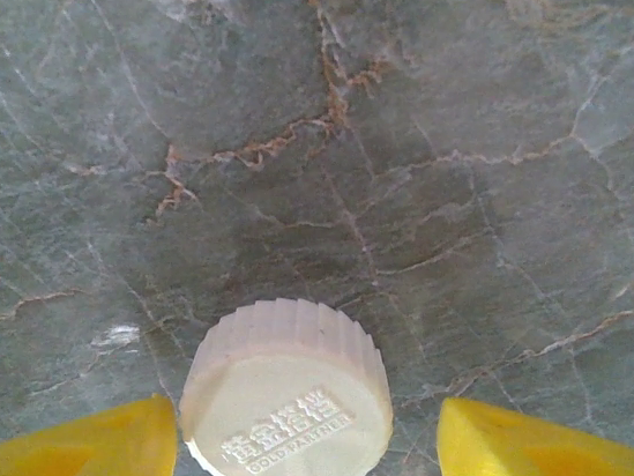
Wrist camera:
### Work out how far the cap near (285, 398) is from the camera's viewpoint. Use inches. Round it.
3

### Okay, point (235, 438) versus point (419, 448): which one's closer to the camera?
point (235, 438)

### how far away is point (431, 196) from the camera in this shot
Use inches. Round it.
3

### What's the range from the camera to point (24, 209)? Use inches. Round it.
3

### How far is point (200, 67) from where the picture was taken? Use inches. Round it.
3

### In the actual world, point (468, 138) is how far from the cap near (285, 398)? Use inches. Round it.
2

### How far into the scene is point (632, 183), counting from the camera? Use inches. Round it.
3

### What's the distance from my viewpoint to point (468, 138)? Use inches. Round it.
3

